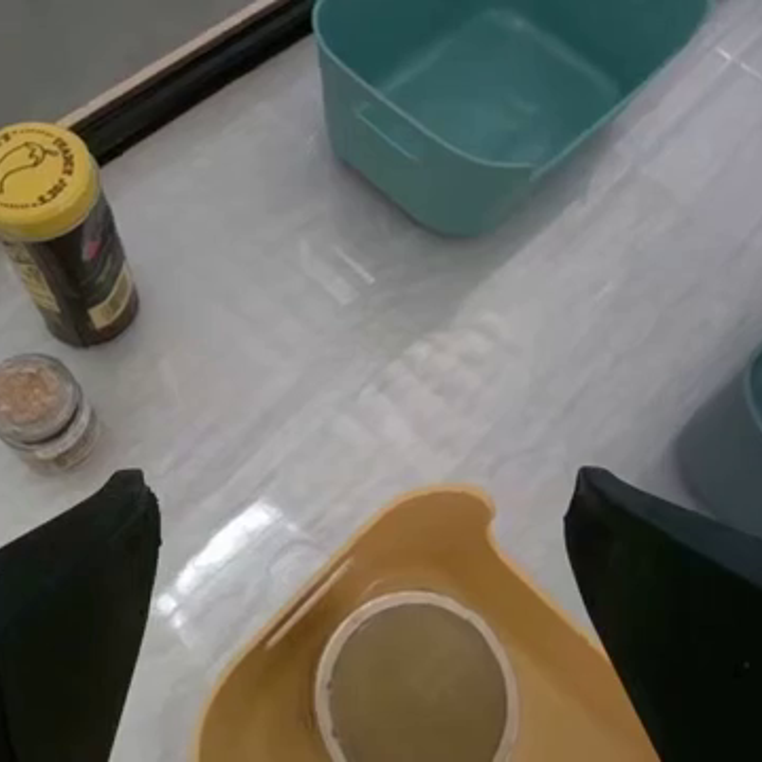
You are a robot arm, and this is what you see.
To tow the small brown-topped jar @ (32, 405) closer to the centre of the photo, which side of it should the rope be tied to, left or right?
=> Right.
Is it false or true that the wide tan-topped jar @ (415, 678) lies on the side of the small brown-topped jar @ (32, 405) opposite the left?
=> True.
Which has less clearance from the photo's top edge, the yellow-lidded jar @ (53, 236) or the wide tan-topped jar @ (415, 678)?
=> The yellow-lidded jar.
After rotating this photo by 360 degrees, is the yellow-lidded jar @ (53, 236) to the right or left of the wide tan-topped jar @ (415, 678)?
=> Left.
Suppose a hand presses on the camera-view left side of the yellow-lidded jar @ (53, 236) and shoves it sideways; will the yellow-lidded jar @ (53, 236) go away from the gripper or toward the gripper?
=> Toward the gripper.
